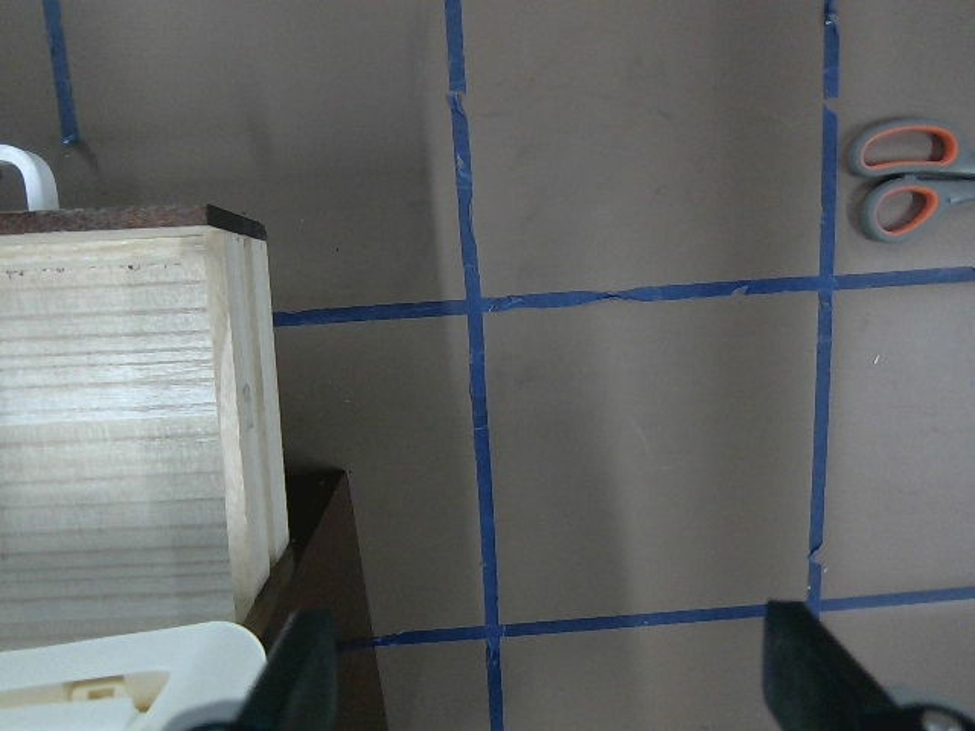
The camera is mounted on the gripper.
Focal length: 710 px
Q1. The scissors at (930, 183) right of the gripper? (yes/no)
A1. yes

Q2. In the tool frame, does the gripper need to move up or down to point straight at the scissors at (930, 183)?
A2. Move the gripper up.

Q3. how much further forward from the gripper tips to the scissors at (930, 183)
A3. 12.5 inches more.

